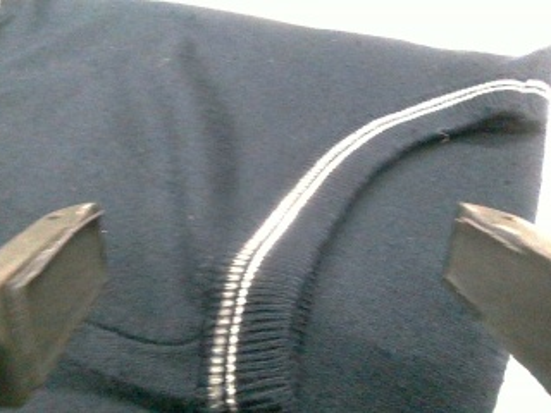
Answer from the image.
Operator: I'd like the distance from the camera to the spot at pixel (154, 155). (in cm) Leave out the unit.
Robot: 18
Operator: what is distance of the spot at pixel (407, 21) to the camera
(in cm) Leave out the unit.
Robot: 31
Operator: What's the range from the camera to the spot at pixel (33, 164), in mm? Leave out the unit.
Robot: 186
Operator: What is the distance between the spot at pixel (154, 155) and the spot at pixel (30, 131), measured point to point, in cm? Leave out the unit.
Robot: 9
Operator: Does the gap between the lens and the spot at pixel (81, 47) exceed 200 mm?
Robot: Yep.
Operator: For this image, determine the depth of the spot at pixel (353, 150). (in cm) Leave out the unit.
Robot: 17
